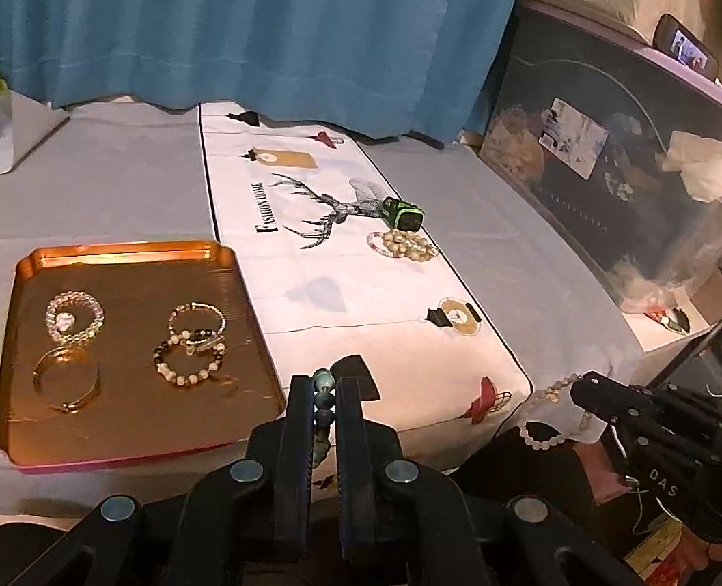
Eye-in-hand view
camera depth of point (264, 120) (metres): 0.80
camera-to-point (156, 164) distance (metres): 0.58
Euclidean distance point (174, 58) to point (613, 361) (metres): 0.91
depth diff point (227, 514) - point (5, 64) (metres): -0.40
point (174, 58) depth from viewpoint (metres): 0.62
